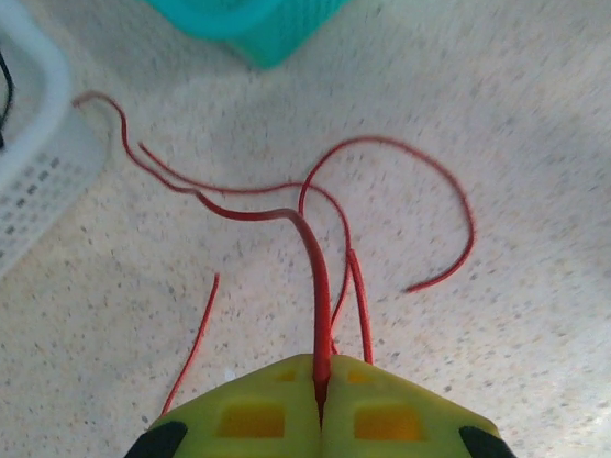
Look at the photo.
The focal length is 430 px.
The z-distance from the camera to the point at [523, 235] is 27cm.
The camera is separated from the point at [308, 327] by 28cm.
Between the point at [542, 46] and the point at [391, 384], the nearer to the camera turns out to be the point at [391, 384].
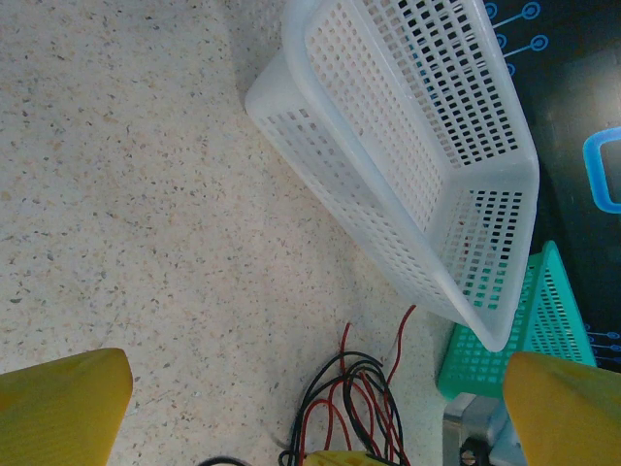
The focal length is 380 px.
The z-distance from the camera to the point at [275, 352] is 30cm.
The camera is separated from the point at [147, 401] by 23cm.
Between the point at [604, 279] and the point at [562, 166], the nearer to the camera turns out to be the point at [562, 166].
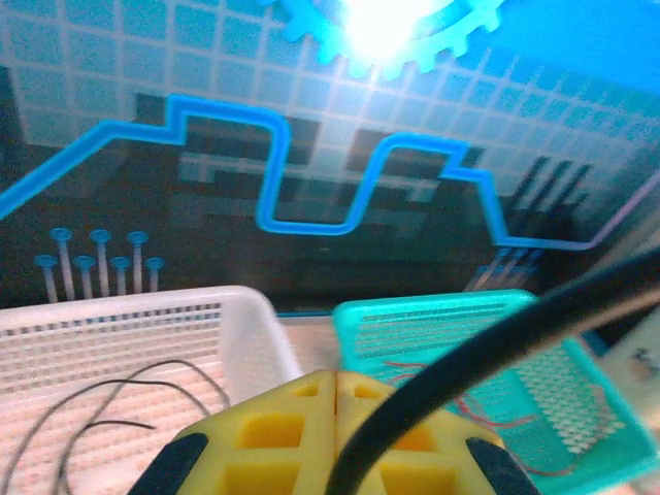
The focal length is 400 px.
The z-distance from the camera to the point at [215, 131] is 39cm.
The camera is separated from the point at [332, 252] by 55cm.
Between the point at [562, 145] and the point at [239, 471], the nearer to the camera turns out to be the point at [239, 471].
